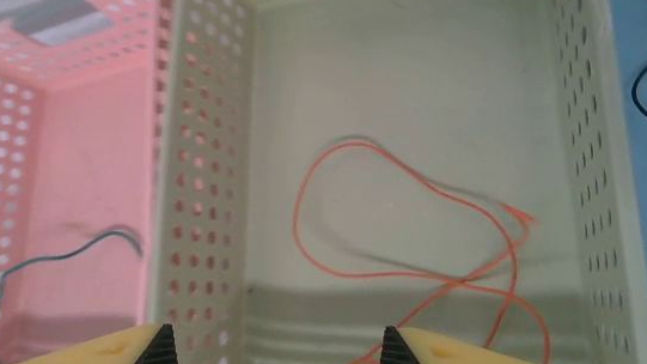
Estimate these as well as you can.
Operator check: the green basket located at (207, 116) left or right of TCP?
Options: left | right
left
Distance from the jaw tips to the green basket located at (207, 116) along the approach axis?
Options: 0.097 metres | 0.211 metres
0.211 metres
